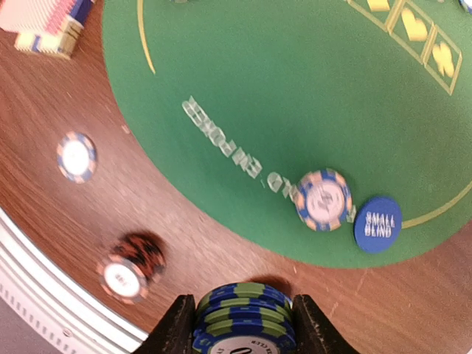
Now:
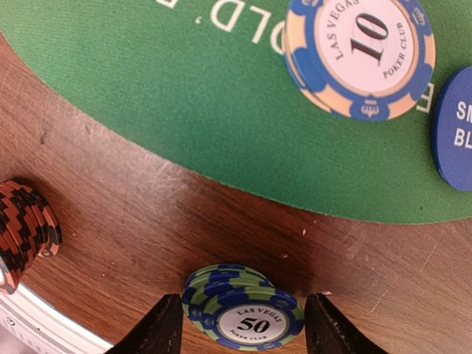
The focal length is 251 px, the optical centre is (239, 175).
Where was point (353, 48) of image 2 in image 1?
[319, 207]
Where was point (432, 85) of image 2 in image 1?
[355, 209]
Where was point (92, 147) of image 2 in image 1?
[203, 228]
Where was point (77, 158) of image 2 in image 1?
[192, 232]
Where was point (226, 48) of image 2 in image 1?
[273, 197]
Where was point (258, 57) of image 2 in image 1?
[284, 201]
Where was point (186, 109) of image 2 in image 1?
[254, 219]
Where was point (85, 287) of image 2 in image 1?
[168, 302]
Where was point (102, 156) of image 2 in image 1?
[208, 233]
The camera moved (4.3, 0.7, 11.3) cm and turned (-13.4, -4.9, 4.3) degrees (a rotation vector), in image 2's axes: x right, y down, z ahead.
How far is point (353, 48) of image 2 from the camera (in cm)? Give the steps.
Same point in image 1: (319, 207)
Lens distortion: too large to triangulate
Depth by eye: about 4.7 cm
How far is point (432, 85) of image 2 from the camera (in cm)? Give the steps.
Same point in image 1: (355, 209)
Lens distortion: too large to triangulate
Depth by eye: about 6.3 cm
